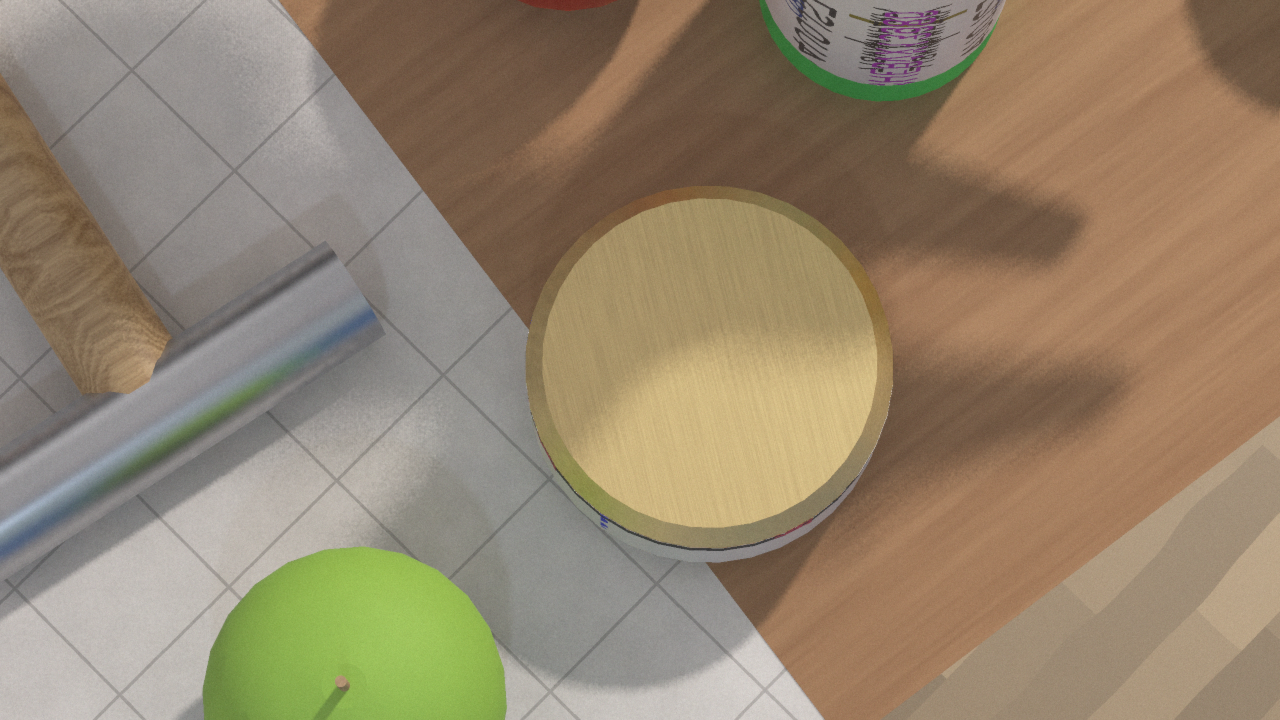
### how far between pixel (155,232) and pixel (726,231)
[A] 23.3 centimetres
[B] 14.1 centimetres
B

### Estimate the distance from the camera to the can seen at (708,373).
[A] 53.9 centimetres
[B] 120.0 centimetres
[C] 80.4 centimetres
C

### What is the distance between pixel (501,468) and the can seen at (708,373), measured point to point?
[A] 6.2 centimetres
[B] 1.9 centimetres
[C] 3.4 centimetres
A

### Find the depth of pixel (155,232).
[A] 84.6 centimetres
[B] 183.2 centimetres
A

### What is the direct line distance between pixel (43,209) and pixel (1126,103)?
[A] 44.0 centimetres
[B] 26.1 centimetres
B

